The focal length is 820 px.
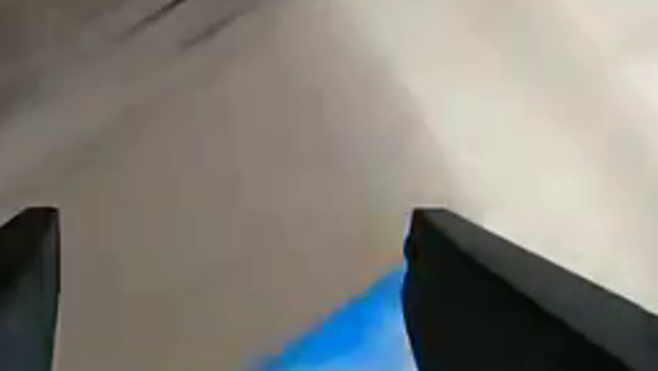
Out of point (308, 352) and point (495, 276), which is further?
point (308, 352)

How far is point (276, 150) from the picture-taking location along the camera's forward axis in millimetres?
240

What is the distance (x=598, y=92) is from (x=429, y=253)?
0.200 meters

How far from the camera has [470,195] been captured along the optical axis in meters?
0.267

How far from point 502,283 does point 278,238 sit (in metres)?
0.160

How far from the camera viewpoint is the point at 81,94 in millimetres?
216

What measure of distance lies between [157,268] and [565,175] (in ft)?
0.441

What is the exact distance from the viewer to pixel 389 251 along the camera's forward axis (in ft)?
0.846

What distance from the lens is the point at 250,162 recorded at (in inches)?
9.36

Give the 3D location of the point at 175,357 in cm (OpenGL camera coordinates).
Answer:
(-4.4, -4.9, -23.5)

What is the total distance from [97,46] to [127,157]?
1.26 inches

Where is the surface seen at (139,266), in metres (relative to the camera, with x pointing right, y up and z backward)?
(-0.053, -0.023, -0.228)

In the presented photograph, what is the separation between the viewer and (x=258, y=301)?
0.797 feet

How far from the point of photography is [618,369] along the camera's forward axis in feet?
0.235

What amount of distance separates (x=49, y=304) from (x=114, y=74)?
0.136 meters

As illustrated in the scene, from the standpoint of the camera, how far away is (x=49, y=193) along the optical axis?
21.6cm

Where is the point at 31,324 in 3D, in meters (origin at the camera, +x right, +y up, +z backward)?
(-0.032, -0.015, -0.084)

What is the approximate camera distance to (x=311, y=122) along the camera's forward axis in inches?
9.61

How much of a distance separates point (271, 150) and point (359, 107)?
0.099ft
